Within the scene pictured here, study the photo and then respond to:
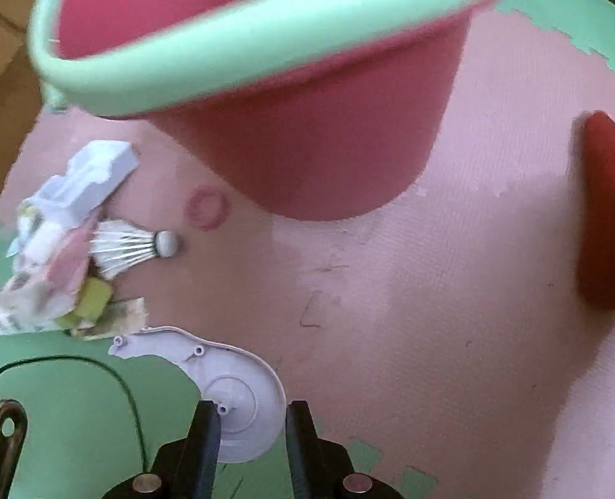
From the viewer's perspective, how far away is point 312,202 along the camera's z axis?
27.6cm

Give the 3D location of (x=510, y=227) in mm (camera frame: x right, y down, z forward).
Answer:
(187, -28, 308)

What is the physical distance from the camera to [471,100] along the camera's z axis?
13.49 inches

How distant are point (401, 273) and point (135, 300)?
0.267 m

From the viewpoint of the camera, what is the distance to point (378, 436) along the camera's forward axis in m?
0.289

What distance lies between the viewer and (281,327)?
1.077 feet

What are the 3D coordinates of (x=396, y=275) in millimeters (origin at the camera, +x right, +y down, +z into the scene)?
(78, 21, 319)

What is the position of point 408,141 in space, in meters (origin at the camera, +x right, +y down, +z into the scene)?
(0.061, -0.066, 0.215)

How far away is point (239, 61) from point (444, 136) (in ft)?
0.972

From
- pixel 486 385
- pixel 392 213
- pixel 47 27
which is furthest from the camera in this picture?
pixel 392 213

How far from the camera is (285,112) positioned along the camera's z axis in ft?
0.462

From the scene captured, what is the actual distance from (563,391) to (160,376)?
1.296 feet

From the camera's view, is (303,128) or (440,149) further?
(440,149)

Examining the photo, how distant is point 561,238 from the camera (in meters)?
0.296

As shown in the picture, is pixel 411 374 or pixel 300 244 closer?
pixel 411 374

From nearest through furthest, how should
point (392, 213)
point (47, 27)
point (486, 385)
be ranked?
point (47, 27), point (486, 385), point (392, 213)

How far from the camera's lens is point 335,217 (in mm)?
329

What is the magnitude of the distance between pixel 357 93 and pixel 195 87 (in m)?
0.066

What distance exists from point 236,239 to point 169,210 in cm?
8.9

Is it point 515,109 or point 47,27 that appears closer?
point 47,27

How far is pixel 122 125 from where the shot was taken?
1.412 ft

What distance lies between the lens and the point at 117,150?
1.251 ft

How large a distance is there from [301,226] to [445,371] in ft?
0.597
